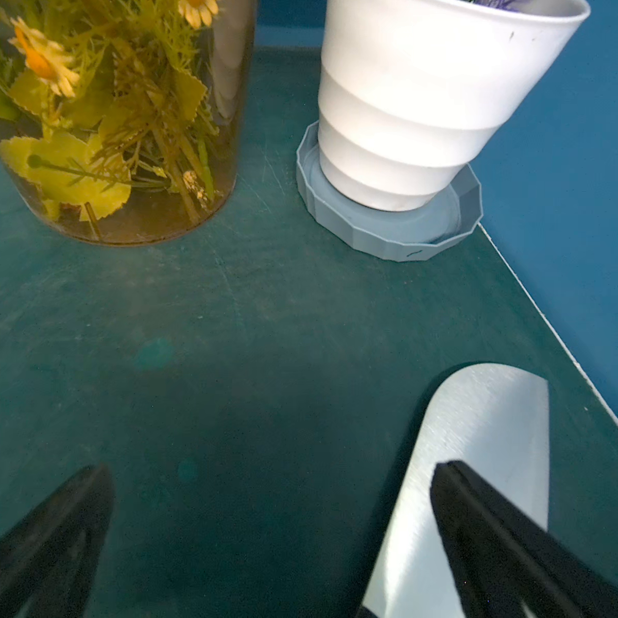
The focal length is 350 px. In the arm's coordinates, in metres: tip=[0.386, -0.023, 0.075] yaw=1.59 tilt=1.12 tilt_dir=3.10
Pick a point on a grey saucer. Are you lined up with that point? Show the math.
Grey saucer: pixel (400, 237)
Where the gripper would land if lowered straight down: (253, 532)
Error right in the image ≈ 0.098 m
Error up in the image ≈ 0.167 m
Image right, in the arm's axes = (cos(yaw), sin(yaw)) = (cos(1.59), sin(1.59)) = (-0.019, 1.000)
Image up, in the arm's axes = (-sin(yaw), cos(yaw)) = (-1.000, -0.019)
Move = error right × image right + error up × image up = 0.098 × (-0.019, 1.000) + 0.167 × (-1.000, -0.019) = (-0.169, 0.095) m
New position = tip + move = (0.386, -0.023) + (-0.169, 0.095) = (0.217, 0.072) m
Length of the move = √((-0.169)² + 0.095²) = 0.194 m
Lined up (within 0.02 m)? 0.194 ≥ 0.02, so no
